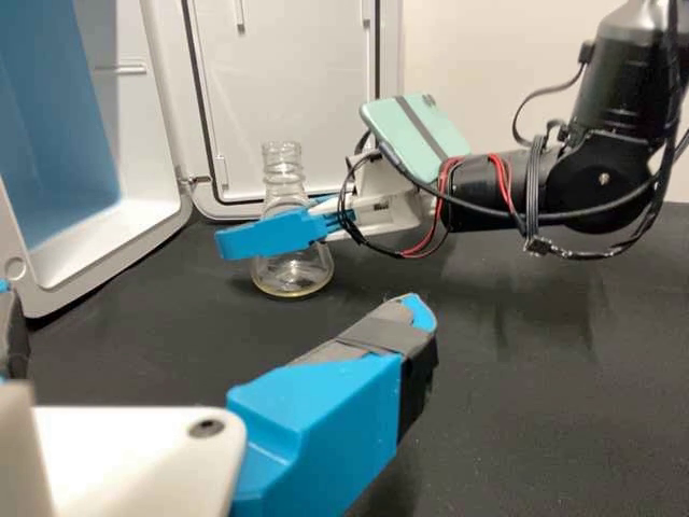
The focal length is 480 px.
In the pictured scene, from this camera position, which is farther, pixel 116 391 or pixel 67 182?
pixel 67 182

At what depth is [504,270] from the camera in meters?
0.488

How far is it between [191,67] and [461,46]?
1.140ft

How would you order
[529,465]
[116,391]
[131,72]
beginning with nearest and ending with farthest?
[529,465] < [116,391] < [131,72]

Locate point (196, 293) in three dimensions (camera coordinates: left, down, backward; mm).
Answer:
(141, 32, -468)

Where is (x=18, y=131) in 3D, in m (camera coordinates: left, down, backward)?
(0.387, -0.154, -0.585)

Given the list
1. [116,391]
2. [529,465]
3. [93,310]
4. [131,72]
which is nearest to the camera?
[529,465]

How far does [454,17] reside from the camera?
62.9cm

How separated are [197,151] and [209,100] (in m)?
0.062

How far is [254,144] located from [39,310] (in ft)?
0.974

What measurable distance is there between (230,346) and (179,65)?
33.5 centimetres

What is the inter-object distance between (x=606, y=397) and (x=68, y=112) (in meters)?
0.620

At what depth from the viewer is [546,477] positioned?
0.272 metres

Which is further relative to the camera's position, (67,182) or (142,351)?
(67,182)

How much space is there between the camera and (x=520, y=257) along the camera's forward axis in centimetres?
51.0

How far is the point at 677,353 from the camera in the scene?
365 mm

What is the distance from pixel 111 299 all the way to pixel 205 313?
0.101 m

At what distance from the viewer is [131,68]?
1.770ft

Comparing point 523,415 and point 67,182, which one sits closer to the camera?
point 523,415

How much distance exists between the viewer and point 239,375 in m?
0.358

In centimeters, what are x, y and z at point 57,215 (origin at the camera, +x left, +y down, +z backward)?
(34.2, -5.3, -58.7)

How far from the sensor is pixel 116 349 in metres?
0.393

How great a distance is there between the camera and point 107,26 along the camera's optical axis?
20.80 inches
